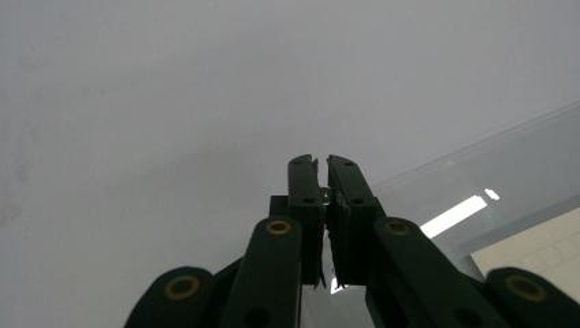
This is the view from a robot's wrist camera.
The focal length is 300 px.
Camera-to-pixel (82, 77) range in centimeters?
17.7cm
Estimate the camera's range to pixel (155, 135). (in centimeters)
16.5cm
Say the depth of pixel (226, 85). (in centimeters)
17.8cm
